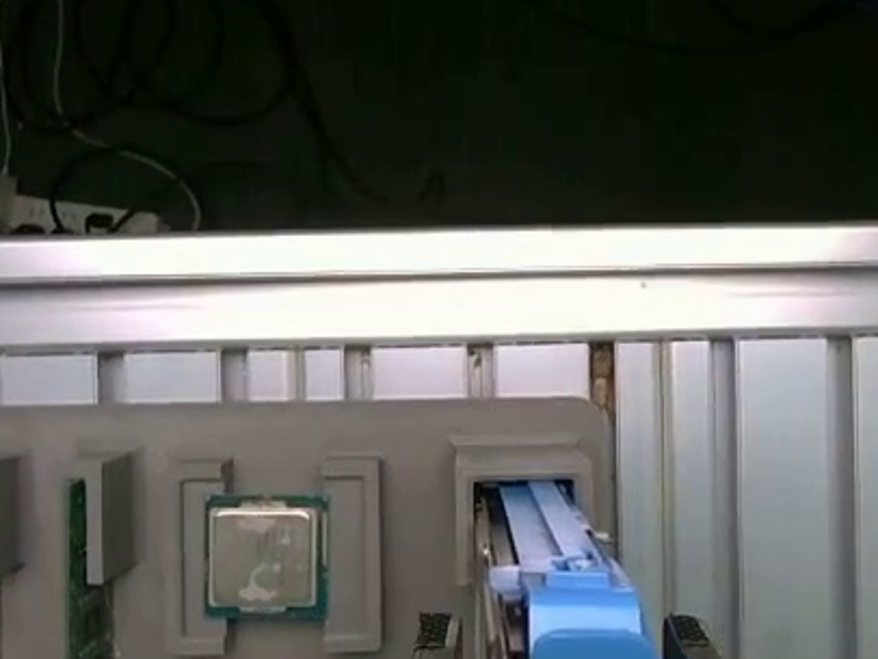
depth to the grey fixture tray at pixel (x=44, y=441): 265 mm
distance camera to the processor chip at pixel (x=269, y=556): 256 mm
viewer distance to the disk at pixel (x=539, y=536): 178 mm
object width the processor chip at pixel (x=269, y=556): 37 mm
